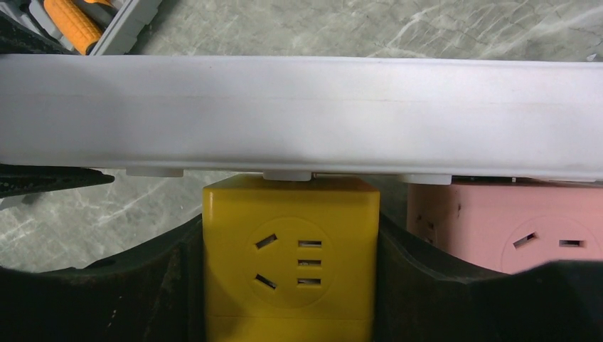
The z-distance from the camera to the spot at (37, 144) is 0.080m.
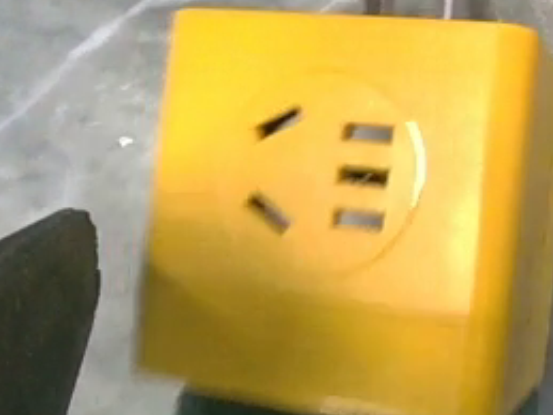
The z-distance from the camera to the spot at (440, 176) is 0.131m.
